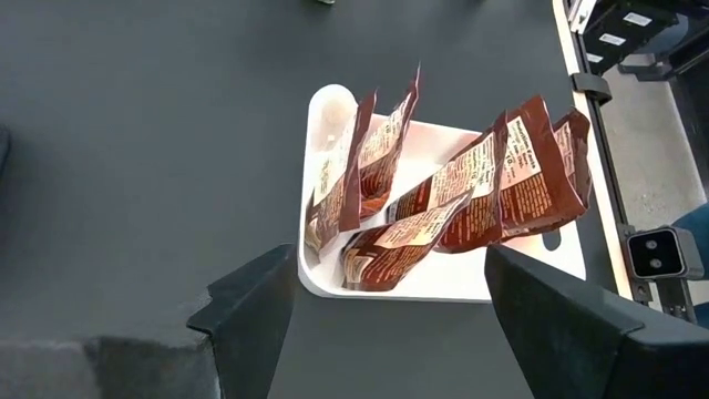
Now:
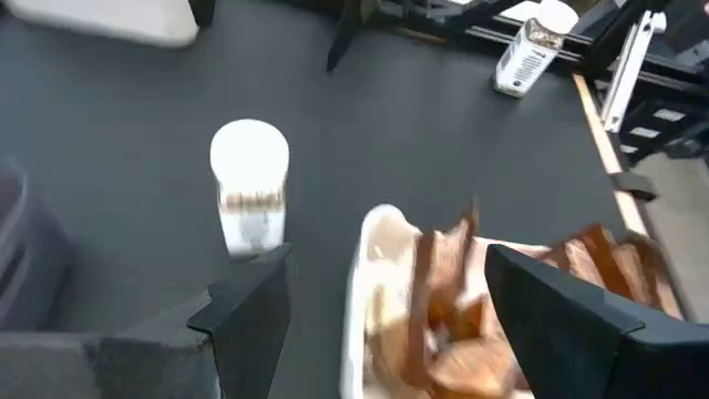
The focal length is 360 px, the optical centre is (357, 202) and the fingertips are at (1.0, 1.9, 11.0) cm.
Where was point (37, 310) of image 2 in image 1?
out of view
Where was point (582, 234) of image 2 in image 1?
[520, 106]
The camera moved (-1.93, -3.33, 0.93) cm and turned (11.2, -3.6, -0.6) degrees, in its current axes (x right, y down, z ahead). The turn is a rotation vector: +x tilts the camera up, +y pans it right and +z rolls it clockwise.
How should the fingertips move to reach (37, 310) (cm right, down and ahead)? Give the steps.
Same point in image 1: out of view, so can't triangulate
Estimated depth ≈ 22.2 cm
Right of the camera ≈ -20.0 cm
Down from the camera ≈ 6.7 cm
Offset = (right, down, depth) - fingertips = (-20.0, 6.7, 22.2) - (1.0, 1.9, 11.0) = (-21.0, 4.8, 11.2) cm
Between the fingers? no
